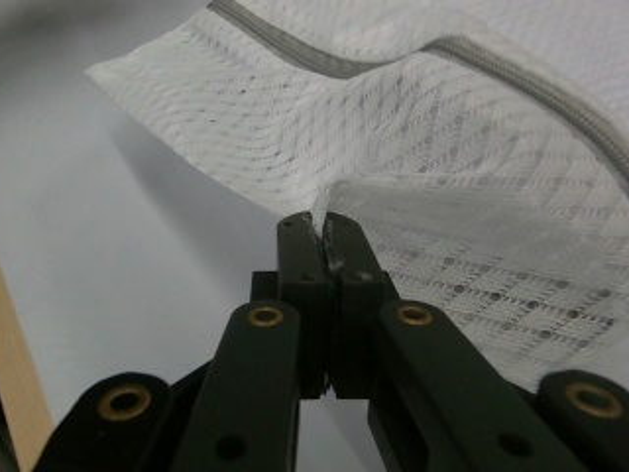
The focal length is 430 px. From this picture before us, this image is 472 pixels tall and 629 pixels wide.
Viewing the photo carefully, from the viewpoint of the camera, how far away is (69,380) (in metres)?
0.175

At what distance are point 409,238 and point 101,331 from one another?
137 mm

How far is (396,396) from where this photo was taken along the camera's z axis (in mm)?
71

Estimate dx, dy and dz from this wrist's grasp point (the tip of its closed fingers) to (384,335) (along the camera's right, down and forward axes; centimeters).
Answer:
(0.9, 1.0, -4.2)

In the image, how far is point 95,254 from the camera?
20.3 cm

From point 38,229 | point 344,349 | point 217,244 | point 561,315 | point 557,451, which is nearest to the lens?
point 557,451

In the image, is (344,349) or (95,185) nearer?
(344,349)

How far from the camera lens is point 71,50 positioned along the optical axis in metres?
0.290

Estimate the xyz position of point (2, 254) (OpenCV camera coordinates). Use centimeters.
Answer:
(-16.6, 1.0, 21.7)

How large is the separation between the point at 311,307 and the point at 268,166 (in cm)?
10.1

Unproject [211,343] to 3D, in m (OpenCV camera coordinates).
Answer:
(-0.041, 0.043, 0.168)

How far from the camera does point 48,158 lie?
9.57 inches

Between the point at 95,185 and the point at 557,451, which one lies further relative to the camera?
the point at 95,185

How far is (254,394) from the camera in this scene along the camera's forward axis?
56 mm

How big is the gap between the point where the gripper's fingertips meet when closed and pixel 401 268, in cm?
4.7

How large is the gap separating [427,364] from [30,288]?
211 millimetres

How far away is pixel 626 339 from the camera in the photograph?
12.7 centimetres

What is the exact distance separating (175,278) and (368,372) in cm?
12.7

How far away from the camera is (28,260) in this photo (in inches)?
8.31

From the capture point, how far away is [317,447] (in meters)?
0.143

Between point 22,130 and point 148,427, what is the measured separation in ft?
0.931

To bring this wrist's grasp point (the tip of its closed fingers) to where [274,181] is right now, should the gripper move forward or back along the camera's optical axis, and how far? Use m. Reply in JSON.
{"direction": "forward", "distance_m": 0.054}

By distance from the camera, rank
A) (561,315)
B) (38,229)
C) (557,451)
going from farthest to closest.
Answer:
(38,229) → (561,315) → (557,451)

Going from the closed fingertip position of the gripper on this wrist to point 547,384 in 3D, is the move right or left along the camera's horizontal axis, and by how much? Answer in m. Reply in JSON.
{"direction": "right", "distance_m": 0.029}

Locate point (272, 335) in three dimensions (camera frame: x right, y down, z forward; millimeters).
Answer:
(-7, 16, 68)

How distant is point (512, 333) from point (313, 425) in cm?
7.1
